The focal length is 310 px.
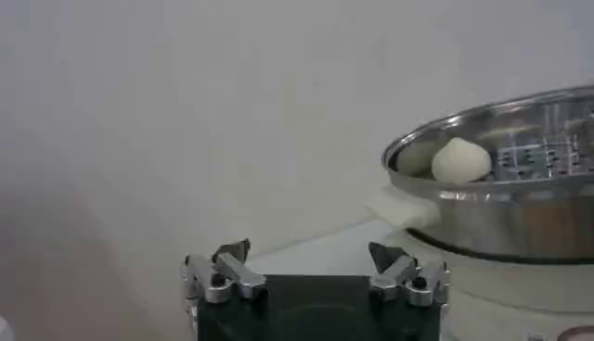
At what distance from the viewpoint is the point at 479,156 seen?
40.7 centimetres

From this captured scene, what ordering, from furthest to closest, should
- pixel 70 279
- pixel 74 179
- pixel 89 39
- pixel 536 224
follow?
pixel 70 279 > pixel 74 179 > pixel 89 39 > pixel 536 224

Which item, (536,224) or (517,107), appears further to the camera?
(517,107)

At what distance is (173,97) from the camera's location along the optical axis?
23.80 inches

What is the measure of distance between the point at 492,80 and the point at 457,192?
493 millimetres

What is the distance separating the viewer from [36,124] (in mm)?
603

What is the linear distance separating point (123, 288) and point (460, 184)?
30.56 inches

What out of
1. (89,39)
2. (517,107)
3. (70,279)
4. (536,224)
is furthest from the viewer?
(70,279)

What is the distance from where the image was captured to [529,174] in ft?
1.23

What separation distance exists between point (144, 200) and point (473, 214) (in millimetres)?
632

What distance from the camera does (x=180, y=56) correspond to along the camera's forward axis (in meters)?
0.58

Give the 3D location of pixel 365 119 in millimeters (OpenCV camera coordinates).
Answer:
(146, -105, 634)

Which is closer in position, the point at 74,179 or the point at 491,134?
the point at 491,134

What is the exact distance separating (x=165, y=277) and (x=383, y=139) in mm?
598

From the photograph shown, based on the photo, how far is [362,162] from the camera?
66.2cm

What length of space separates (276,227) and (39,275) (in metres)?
0.56

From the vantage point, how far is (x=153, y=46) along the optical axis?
1.887 ft

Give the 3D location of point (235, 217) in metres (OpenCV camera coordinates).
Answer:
(-0.134, 0.105, 0.690)

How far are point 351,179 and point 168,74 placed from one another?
0.43 metres

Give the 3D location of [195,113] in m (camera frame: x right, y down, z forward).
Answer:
(-0.201, -0.115, 0.616)

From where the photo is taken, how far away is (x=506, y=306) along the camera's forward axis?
0.27m

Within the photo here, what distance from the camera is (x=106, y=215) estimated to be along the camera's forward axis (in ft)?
2.20

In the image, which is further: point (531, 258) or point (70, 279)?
point (70, 279)
